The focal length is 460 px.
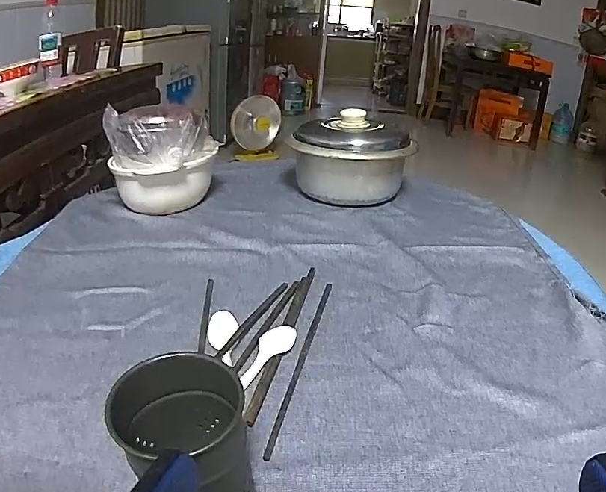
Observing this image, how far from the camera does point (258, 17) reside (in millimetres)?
3809

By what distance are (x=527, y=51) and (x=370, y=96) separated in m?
1.835

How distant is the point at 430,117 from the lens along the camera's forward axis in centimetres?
452.9

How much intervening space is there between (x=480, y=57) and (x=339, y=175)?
12.361 ft

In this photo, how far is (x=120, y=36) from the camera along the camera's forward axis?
1408mm

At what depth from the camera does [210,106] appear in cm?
295.7

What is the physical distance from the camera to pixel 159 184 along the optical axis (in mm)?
668

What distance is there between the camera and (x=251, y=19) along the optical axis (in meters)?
3.548

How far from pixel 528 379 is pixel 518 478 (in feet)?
0.401

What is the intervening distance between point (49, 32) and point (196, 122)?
2.288ft

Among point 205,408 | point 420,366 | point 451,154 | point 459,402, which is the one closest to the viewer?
point 205,408

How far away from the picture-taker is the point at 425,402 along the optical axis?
36.4 cm

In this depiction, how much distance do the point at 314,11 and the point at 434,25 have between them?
4.122 feet

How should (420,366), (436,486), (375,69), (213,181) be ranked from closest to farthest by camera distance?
(436,486)
(420,366)
(213,181)
(375,69)

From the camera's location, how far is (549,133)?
4.307m

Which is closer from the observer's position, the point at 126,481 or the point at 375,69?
the point at 126,481

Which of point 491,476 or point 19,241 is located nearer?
point 491,476

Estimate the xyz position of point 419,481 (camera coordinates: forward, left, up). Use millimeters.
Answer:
(294, -81, -170)

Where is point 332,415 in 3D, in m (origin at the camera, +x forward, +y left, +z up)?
(0.353, -0.021, -0.137)

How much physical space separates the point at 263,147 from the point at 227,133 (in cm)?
43.4

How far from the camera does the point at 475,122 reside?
13.511 ft

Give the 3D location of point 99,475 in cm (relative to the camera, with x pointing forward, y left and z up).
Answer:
(29.5, 16.4, -16.4)

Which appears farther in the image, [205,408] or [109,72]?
[109,72]
